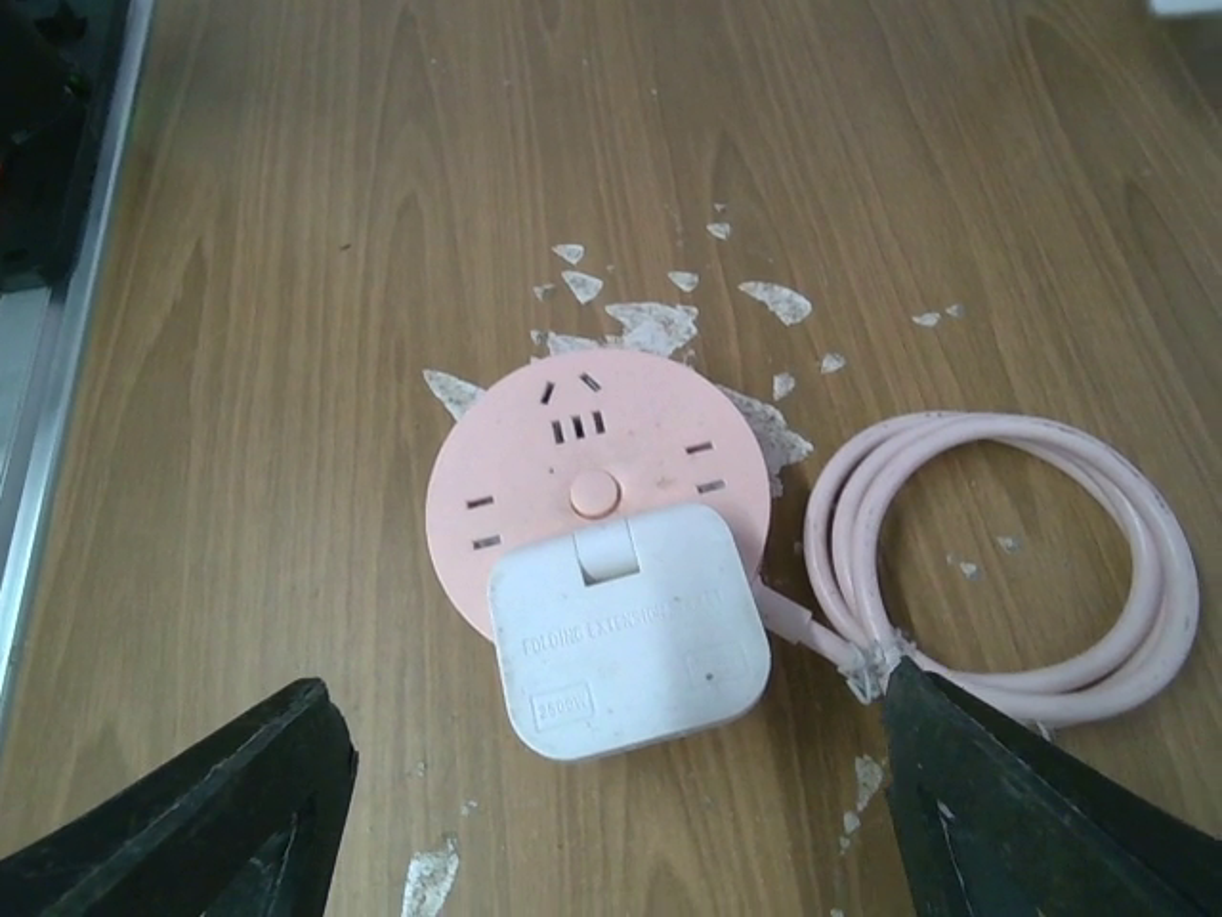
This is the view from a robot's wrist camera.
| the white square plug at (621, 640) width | 0.06 meters |
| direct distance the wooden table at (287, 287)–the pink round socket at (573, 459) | 0.16 meters |
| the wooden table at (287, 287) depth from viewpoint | 0.30 meters |
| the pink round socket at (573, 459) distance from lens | 0.22 meters |
